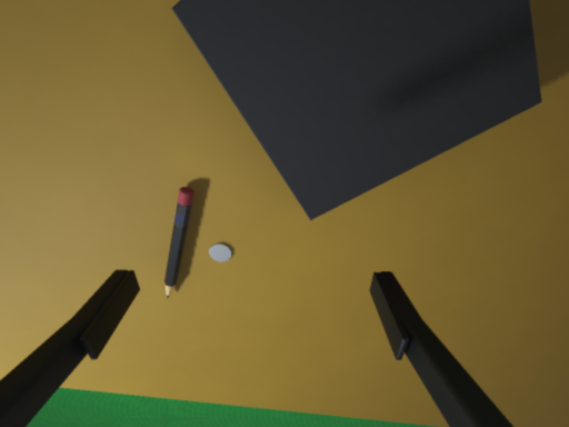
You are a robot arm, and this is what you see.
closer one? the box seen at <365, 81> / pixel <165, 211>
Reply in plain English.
The box seen at <365, 81> is in front.

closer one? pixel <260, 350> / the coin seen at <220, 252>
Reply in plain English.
The coin seen at <220, 252> is in front.

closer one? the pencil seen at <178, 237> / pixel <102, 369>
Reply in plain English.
The pencil seen at <178, 237> is in front.

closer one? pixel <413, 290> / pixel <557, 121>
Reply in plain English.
Pixel <557, 121> is in front.

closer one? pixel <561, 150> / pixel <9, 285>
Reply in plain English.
Pixel <561, 150> is in front.

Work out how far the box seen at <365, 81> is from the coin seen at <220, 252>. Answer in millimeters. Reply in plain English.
My estimate is 169mm.

